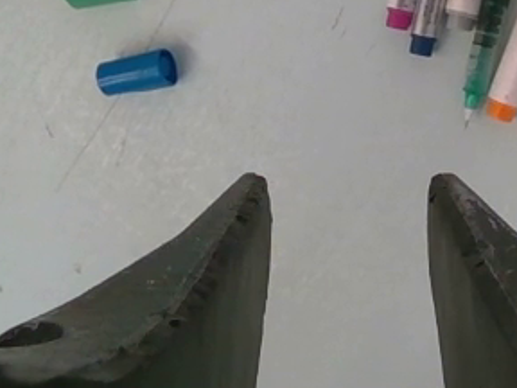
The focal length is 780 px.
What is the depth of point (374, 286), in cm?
31.1
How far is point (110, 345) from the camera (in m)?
0.071
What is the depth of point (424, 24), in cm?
29.1
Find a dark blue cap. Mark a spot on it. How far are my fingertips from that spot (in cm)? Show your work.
Where the fingertips would meet: at (345, 193), depth ~ 14.9 cm
Dark blue cap: at (139, 72), depth ~ 32.1 cm
Ahead = object depth - fingertip depth = 32.1 - 14.9 = 17.2 cm
Right of the fingertips ~ -8.7 cm
Down from the fingertips ~ -2.9 cm
Straight-line distance = sqrt(ahead**2 + right**2 + down**2) = sqrt(17.2**2 + (-8.7)**2 + (-2.9)**2) = 19.5 cm
